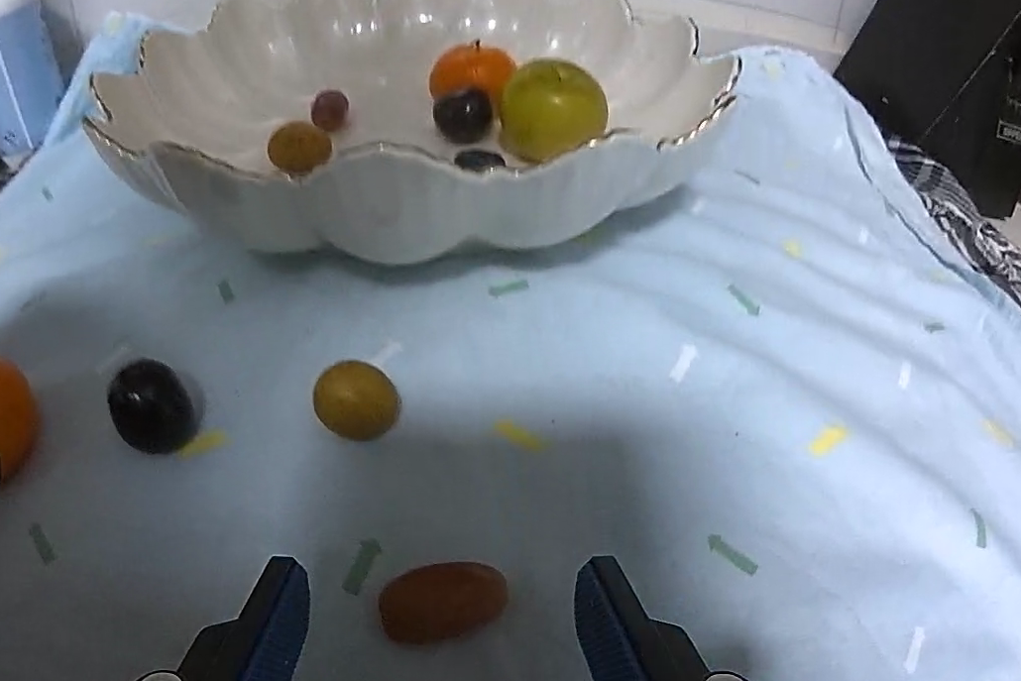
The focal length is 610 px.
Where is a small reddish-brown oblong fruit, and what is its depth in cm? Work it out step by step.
Position in the image: (441, 600)
Opposite edges: (380, 613), (507, 588)
Size in pixels = √((507 − 380)² + (613 − 588)²) = 129 px
Physical size ≈ 2.9 cm
Distance = focal length × physical size / size in pixels = 610 × 2.9 / 129 = 13.7 cm
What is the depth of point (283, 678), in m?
0.09
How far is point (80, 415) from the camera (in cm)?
17.7
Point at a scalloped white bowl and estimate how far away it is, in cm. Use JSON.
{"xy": [182, 126], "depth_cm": 25.5}
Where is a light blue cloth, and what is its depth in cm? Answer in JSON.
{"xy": [760, 390], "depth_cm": 18.0}
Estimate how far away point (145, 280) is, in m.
0.22
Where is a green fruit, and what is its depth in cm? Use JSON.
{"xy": [551, 103], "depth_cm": 22.8}
